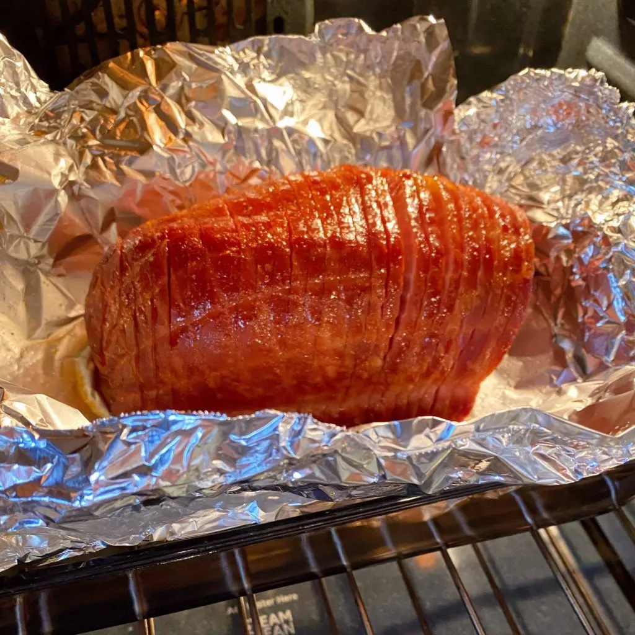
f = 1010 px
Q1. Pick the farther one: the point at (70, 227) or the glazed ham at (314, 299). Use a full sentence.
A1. Of the point at (70, 227) and the glazed ham at (314, 299), the one sitting further away is the point at (70, 227).

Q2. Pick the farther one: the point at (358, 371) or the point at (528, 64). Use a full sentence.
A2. Of the point at (358, 371) and the point at (528, 64), the one sitting further away is the point at (528, 64).

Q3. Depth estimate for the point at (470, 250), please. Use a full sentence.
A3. The distance from the camera to the point at (470, 250) is 52.5 centimetres.

